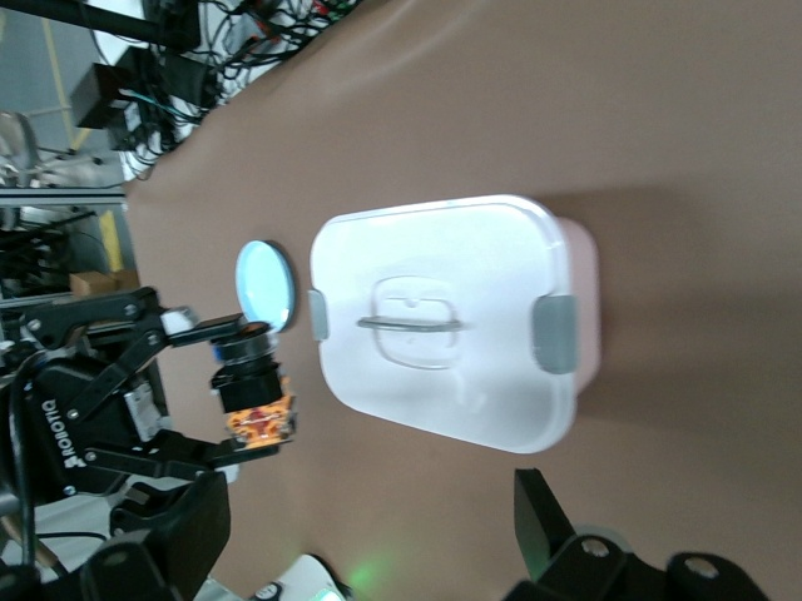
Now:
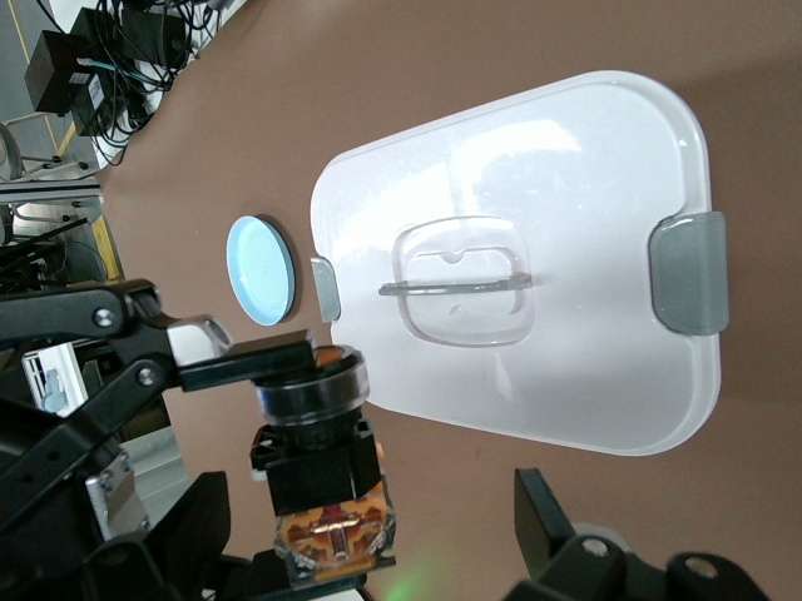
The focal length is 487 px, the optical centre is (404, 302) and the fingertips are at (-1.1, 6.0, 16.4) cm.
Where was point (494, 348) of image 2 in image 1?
[436, 371]
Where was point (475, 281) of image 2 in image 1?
[424, 322]
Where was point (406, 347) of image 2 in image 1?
[377, 365]
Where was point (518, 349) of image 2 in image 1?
[450, 373]
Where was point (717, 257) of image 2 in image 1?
[573, 325]
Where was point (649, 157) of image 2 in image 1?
[533, 255]
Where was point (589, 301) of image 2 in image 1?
[495, 344]
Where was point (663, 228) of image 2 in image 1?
[538, 303]
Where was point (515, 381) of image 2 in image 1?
[449, 395]
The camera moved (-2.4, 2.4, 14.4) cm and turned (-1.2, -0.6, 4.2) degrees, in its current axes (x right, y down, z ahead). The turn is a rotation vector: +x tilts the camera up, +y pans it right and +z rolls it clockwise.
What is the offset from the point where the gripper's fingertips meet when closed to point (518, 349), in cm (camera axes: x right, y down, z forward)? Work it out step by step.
Same point in image 1: (450, 373)
Lens distortion: small
Corrected for the turn = (450, 373) rotated by (1.2, 0.6, -4.2) degrees = (460, 359)
Parallax in x = 460 - 518 = -58 px
Pixels from centre = 460 - 404 = 56 px
Depth = (focal length * move right - pixels from centre * move ahead) / parallax = (487 * (-2.4) - 56 * 14.4) / (-58) = (-1168.8 - 806.4) / (-58) = -1975.2 / (-58) = 34.1 cm
Right of the camera = (x - centre x) * depth / focal length = (518 - 404) * 34.1 / 487 = 8.0 cm
Down from the camera = (y - centre y) * depth / focal length = (349 - 302) * 34.1 / 487 = 3.3 cm
From the fingertips = (right, down, depth) - fingertips = (8.0, 3.3, 34.1) - (-1.1, 6.0, 16.4) = (9.1, -2.7, 17.7) cm
Between the fingers? no
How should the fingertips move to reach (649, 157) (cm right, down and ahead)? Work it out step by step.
Same point in image 1: (533, 255)
Lens distortion: small
Corrected for the turn = (533, 255) rotated by (1.2, 0.6, -4.2) degrees = (535, 235)
Parallax in x = 535 - 649 = -114 px
Pixels from centre = 535 - 404 = 131 px
Depth = (focal length * move right - pixels from centre * move ahead) / parallax = (487 * (-2.4) - 131 * 14.4) / (-114) = (-1168.8 - 1886.4) / (-114) = -3055.2 / (-114) = 26.8 cm
Right of the camera ≈ 13.7 cm
Down from the camera ≈ -8.1 cm
From the fingertips = (right, down, depth) - fingertips = (13.7, -8.1, 26.8) - (-1.1, 6.0, 16.4) = (14.8, -14.1, 10.4) cm
Between the fingers? no
